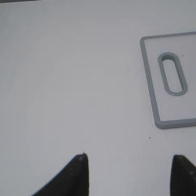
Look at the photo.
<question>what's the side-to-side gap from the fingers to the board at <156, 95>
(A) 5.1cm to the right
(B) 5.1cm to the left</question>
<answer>A</answer>
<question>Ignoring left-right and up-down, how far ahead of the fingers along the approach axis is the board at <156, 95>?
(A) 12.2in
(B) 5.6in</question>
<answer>A</answer>
